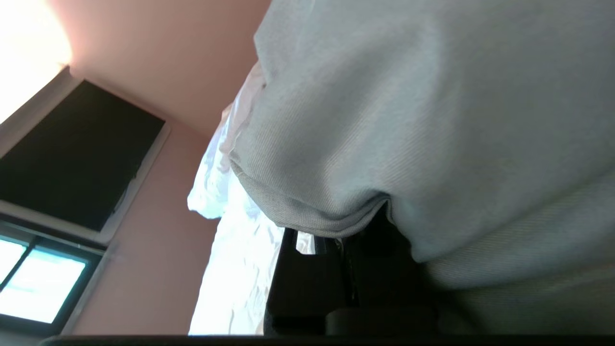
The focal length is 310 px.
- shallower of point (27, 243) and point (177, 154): point (27, 243)
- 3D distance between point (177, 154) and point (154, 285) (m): 1.2
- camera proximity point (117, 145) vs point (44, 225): point (44, 225)
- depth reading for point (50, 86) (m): 2.4
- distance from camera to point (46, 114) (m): 2.3
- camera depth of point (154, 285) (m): 2.2
